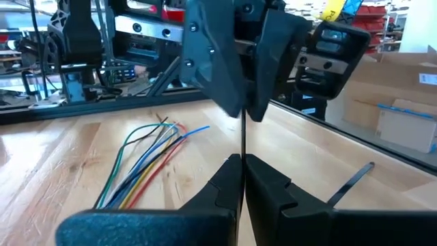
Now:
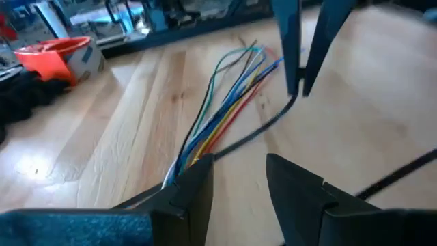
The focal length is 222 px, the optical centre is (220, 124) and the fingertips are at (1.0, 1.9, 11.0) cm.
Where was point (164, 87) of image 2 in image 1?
[64, 156]
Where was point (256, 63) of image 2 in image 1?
[167, 136]
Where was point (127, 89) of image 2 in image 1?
[14, 157]
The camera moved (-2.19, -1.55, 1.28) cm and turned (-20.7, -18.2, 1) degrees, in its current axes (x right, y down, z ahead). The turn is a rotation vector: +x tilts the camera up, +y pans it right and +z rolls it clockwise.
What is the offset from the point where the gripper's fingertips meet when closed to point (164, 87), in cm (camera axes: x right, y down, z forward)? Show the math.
In image 1: (64, 156)
Lens distortion: small, but there's too little parallax to triangulate reliably
Depth by eye ≈ 30.0 cm
Right of the camera = (x - centre x) × depth / focal length = (164 - 220) × 30.0 / 222 = -7.6 cm
Down from the camera = (y - centre y) × depth / focal length = (87 - 124) × 30.0 / 222 = -5.0 cm
From the fingertips = (right, down, depth) - fingertips = (-7.6, -5.0, 30.0) - (1.0, 1.9, 11.0) = (-8.6, -6.9, 19.0) cm
Would the fingertips close on that exact spot? no
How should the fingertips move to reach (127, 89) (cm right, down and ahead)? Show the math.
In image 1: (14, 157)
Lens distortion: small, but there's too little parallax to triangulate reliably
Depth by eye ≈ 32.2 cm
Right of the camera = (x - centre x) × depth / focal length = (127 - 220) × 32.2 / 222 = -13.5 cm
Down from the camera = (y - centre y) × depth / focal length = (89 - 124) × 32.2 / 222 = -5.1 cm
From the fingertips = (right, down, depth) - fingertips = (-13.5, -5.1, 32.2) - (1.0, 1.9, 11.0) = (-14.5, -7.0, 21.2) cm
Would the fingertips close on that exact spot? no
